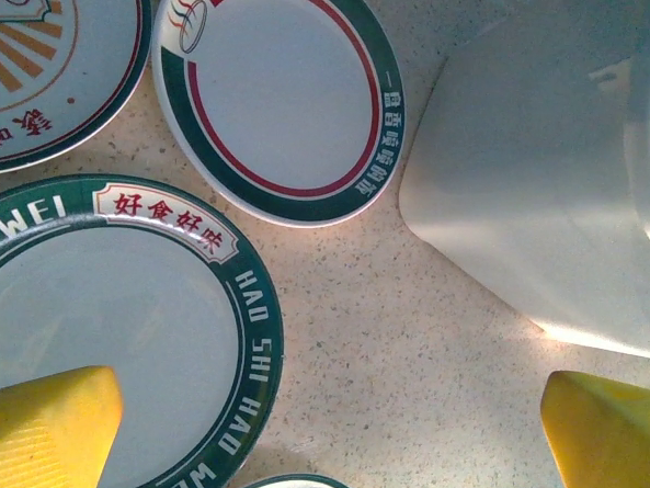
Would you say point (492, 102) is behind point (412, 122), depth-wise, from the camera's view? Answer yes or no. no
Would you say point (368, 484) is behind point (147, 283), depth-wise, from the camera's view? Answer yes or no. yes
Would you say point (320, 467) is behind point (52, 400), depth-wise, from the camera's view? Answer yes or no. yes
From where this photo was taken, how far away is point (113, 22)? approximately 215 millimetres
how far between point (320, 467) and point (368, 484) approximately 47 millimetres
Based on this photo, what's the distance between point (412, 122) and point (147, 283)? approximately 239 millimetres
